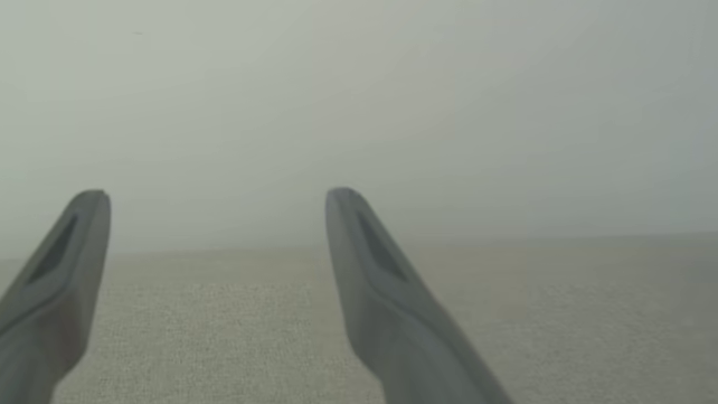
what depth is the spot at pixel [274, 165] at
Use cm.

Roughly 63.9 cm from the viewpoint.

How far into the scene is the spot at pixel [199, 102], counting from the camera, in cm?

The camera is 58.5 cm from the spot at pixel [199, 102].

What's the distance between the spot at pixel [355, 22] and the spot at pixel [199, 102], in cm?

About 18.9 cm, straight-line.

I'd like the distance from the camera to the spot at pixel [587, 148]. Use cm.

Roughly 72.7 cm.

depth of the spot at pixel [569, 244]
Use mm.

Roughly 521 mm from the viewpoint.

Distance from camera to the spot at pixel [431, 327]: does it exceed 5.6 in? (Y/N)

N

